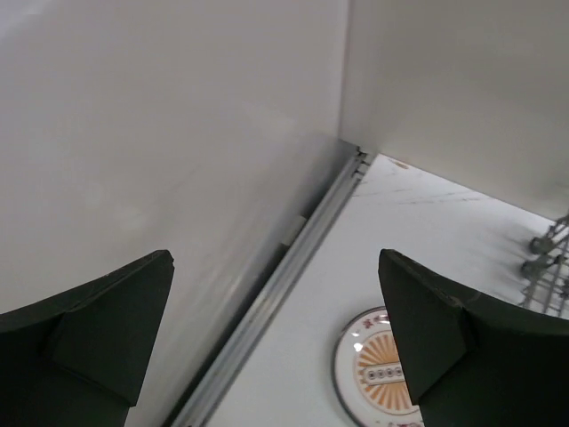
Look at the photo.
> Along the viewing direction, how far away is the point at (293, 257)?
0.705 metres
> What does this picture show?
A gripper's two dark fingers reach over a white surface with a round, sunburst-patterned item on it, beside a pale panel with a rail along its base and part of a wire rack at the right.
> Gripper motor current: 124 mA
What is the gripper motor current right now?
124 mA
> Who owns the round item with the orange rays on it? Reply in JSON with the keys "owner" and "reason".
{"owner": null, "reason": "The photo doesn't show who owns it."}
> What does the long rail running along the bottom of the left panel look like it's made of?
Grey metal, probably aluminium.
> From this vantage point, how far off is the sunburst plate at (373, 368)?
0.552 metres
> Guess how far the surface at (65, 197) is from the lens.
0.247 metres
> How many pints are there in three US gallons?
There are 24 US pints in three US gallons.
